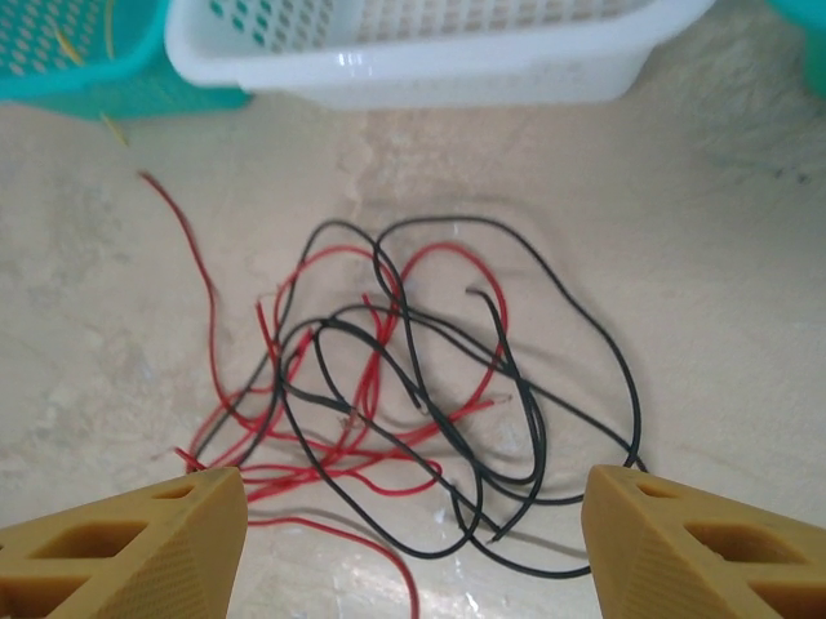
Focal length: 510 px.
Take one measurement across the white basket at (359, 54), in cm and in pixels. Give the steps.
Actual size ≈ 23.4 cm
Opposite edges: (169, 54), (648, 54)
Size in the image = 648 − 169 = 479 px
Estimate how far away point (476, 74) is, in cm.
19.6
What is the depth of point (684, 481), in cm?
23.0
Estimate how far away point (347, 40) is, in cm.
34.4
